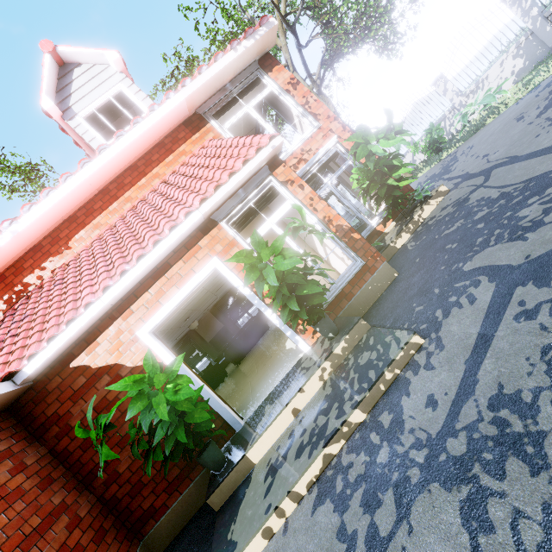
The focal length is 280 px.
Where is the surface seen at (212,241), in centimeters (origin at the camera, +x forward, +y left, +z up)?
(475, 109, 59)

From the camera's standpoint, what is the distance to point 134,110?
878 centimetres

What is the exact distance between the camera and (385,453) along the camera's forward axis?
217 centimetres

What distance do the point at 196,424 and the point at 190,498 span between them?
166cm

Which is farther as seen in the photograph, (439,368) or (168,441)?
(168,441)

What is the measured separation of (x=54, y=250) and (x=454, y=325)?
7896 mm

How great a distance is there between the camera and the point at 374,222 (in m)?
7.46

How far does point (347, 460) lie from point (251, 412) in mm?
2401

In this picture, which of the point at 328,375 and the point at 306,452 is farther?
the point at 328,375

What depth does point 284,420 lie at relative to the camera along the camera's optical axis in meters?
3.56

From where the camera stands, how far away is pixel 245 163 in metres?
4.94

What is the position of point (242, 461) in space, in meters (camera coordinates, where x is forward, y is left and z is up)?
(3.44, 0.41, -2.32)

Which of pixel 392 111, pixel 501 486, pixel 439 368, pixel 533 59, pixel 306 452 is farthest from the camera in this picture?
pixel 533 59

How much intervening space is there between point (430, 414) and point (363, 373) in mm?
975

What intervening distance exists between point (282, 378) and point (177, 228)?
9.83 feet

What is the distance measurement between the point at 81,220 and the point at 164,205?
9.10ft

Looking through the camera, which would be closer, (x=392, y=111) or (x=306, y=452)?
(x=306, y=452)

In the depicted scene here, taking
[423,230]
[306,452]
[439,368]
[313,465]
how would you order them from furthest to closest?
[423,230] → [306,452] → [313,465] → [439,368]

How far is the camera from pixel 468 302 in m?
2.79

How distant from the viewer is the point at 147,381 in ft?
10.1

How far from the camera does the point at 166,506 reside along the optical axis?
414 centimetres

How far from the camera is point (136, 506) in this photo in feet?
13.4

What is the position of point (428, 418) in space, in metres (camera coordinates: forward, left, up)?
(2.10, -1.16, -1.09)
